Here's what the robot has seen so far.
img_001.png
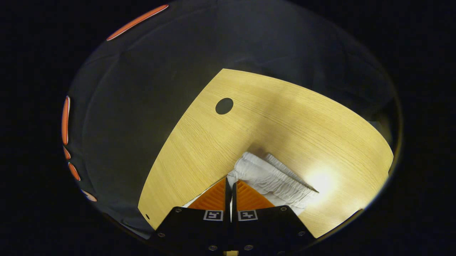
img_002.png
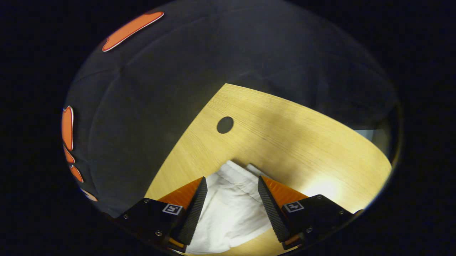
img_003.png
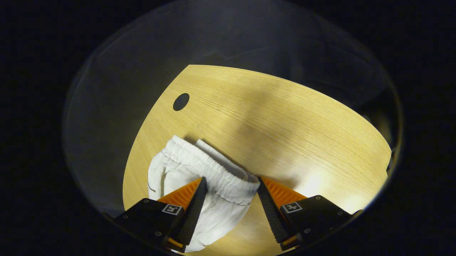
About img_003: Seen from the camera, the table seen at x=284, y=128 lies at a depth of 6.2 inches.
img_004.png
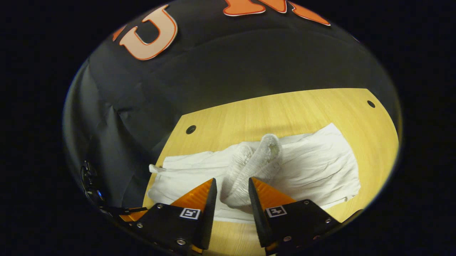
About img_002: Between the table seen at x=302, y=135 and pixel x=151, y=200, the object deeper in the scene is the table seen at x=302, y=135.
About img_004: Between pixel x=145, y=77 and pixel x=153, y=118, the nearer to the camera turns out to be pixel x=145, y=77.
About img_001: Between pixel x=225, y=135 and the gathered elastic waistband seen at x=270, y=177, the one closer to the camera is the gathered elastic waistband seen at x=270, y=177.
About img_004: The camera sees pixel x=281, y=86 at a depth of 14.7 inches.
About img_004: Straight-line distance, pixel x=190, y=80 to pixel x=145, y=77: 8.2 inches.
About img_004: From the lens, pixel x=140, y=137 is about 19.7 inches away.
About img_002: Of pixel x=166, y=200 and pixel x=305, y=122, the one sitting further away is pixel x=305, y=122.
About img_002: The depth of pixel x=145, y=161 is 13.5 inches.
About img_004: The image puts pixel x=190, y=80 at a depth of 15.2 inches.
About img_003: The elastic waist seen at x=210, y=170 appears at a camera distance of 5.6 inches.
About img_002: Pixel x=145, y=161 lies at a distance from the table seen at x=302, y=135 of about 20.2 inches.
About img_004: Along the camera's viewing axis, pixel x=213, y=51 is 11.3 inches out.
